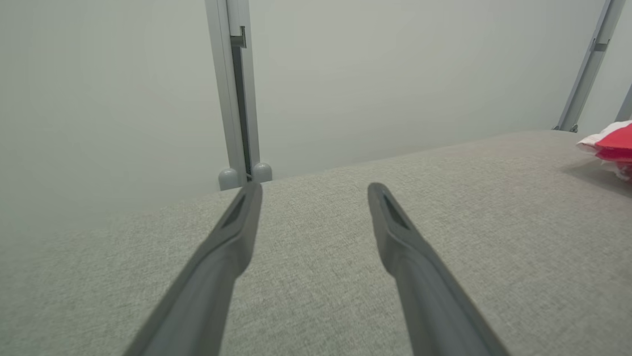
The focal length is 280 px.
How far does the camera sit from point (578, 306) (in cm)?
15.0

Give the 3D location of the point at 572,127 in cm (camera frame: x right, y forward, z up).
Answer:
(89.4, 91.3, 17.6)

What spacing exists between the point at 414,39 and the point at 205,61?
17.03 inches

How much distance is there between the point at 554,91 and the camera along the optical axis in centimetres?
87.1

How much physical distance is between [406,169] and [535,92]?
0.82 meters

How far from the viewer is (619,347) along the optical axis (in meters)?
0.13

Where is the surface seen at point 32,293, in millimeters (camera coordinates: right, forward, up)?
(-176, 167, -72)

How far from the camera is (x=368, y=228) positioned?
214mm

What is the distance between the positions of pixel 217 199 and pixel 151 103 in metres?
0.29

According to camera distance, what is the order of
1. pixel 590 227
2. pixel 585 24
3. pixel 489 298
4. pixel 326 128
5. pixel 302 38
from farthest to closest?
pixel 585 24 → pixel 326 128 → pixel 302 38 → pixel 590 227 → pixel 489 298

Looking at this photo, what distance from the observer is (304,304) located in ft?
0.51

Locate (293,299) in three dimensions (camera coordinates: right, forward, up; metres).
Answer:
(-0.013, 0.159, -0.069)

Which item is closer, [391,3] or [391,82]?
[391,3]

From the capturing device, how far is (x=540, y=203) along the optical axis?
0.799 feet

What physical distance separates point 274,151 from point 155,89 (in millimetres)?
238

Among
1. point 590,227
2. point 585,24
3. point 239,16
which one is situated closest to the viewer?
point 590,227

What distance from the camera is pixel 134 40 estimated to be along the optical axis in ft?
1.33

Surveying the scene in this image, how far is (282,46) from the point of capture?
49.1 cm

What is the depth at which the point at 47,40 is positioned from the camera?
36.5 centimetres

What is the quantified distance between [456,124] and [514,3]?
320mm

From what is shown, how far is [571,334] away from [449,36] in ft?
2.14

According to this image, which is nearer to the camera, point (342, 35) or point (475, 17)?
point (342, 35)

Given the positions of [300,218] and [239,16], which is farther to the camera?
[239,16]
